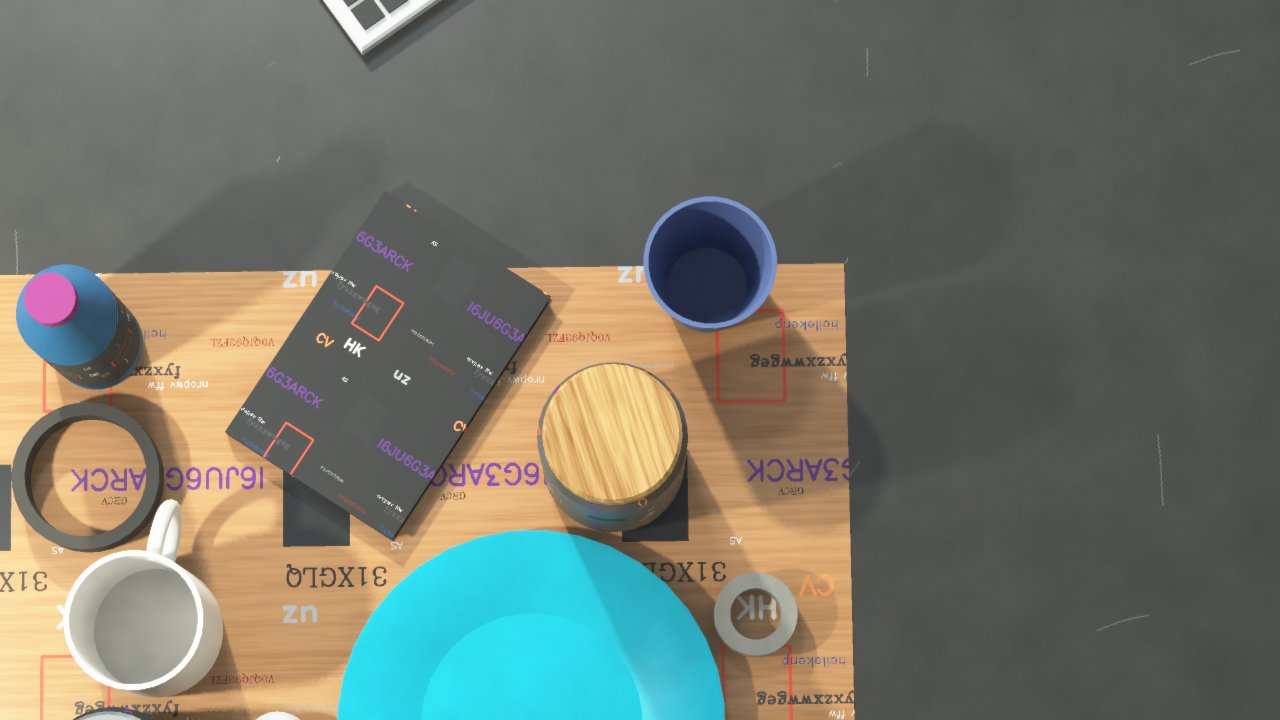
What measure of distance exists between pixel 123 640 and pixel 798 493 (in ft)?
1.421

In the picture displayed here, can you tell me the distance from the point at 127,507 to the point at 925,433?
0.506 m

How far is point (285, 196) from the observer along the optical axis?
226.0cm

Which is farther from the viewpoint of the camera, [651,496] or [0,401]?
[0,401]

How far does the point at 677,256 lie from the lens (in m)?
2.244

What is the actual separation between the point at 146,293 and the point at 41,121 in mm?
131

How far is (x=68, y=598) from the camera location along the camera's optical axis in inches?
83.40

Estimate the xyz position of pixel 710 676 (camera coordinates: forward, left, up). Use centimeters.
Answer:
(220.2, -4.4, -19.7)

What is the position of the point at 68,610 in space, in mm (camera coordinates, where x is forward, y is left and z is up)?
(2117, 342, -150)

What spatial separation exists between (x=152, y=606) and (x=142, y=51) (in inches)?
14.05

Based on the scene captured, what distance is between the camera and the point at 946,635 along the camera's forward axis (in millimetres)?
2222

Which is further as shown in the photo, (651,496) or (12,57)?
(12,57)

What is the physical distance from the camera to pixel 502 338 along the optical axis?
2233 mm

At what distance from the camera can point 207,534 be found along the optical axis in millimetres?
2229

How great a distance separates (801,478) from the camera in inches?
87.99

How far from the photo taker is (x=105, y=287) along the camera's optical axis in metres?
2.119
